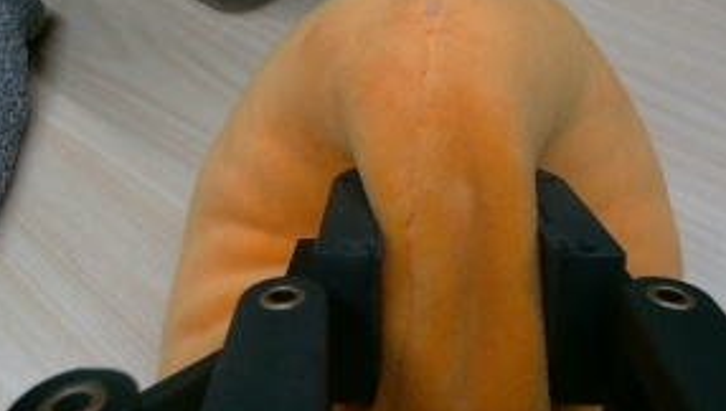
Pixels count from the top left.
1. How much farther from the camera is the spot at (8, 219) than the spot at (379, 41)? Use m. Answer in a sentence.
The additional distance from the camera to the spot at (8, 219), beyond the spot at (379, 41), is 0.156 meters.
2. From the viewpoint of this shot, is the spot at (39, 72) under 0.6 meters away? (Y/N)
Y
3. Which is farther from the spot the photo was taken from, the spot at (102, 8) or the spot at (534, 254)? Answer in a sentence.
Comparing the spot at (102, 8) with the spot at (534, 254), the object at greater depth is the spot at (102, 8).
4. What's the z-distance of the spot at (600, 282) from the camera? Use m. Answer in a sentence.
The spot at (600, 282) sits 0.074 meters from the camera.
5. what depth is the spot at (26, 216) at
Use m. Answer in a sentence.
From the lens, the spot at (26, 216) is about 0.245 meters away.
